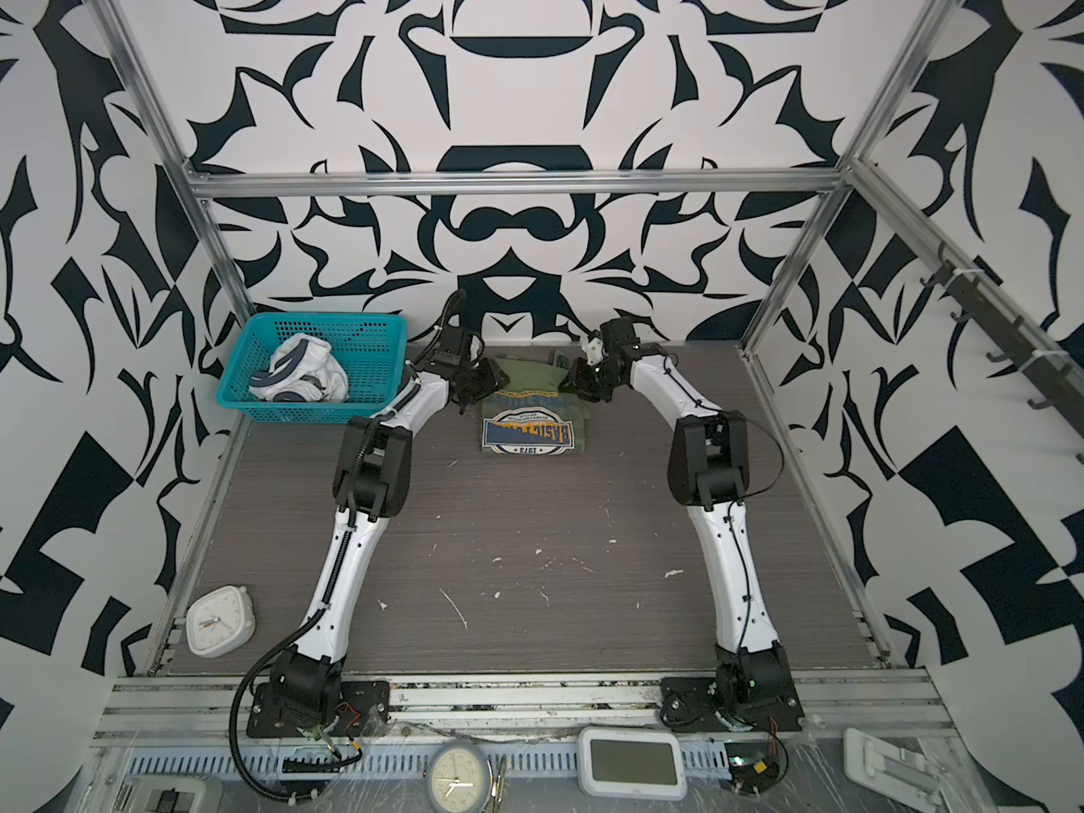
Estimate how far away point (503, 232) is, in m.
1.051
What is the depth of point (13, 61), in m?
0.616
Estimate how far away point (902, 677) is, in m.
0.793
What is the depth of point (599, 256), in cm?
110.5
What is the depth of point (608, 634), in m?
0.817
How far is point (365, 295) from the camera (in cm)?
115.3
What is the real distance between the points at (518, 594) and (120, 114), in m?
1.004
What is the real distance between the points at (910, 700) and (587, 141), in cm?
102.7
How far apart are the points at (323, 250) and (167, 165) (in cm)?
30.1
